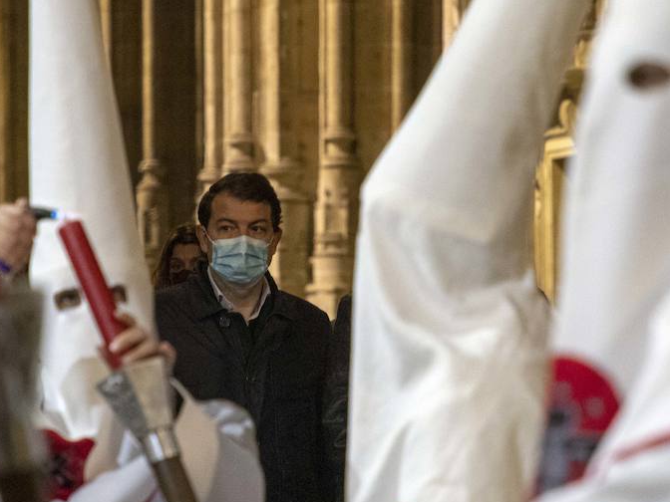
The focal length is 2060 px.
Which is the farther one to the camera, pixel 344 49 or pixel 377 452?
pixel 344 49

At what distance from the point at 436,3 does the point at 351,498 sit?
885cm

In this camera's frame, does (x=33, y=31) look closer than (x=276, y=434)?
Yes

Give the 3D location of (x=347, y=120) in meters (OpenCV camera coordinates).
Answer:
(0.07, -0.69, 10.81)

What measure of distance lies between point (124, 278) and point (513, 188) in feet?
2.72

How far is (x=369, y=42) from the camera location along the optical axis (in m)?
11.0

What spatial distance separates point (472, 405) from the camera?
238 cm

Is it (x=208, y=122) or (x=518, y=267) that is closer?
(x=518, y=267)

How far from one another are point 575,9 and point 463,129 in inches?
8.7

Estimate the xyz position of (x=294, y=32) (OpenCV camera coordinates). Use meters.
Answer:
(-0.22, -1.19, 11.21)

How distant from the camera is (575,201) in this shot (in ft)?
5.52

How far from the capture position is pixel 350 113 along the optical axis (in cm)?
1083

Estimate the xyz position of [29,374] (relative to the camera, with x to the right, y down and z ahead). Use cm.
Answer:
(-22, 9, 145)

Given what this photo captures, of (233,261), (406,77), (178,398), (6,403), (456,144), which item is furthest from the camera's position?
(406,77)

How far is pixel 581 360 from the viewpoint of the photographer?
1695mm

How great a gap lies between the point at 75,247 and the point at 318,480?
2404 mm

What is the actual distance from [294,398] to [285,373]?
0.22 ft

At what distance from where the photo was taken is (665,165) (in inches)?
63.0

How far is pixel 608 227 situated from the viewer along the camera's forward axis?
163 cm

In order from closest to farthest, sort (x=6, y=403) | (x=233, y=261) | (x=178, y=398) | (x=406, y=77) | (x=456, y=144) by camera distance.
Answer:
(x=6, y=403)
(x=456, y=144)
(x=178, y=398)
(x=233, y=261)
(x=406, y=77)

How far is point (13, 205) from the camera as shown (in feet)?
9.24

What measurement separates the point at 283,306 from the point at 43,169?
1740 millimetres

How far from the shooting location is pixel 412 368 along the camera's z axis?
2.44 metres
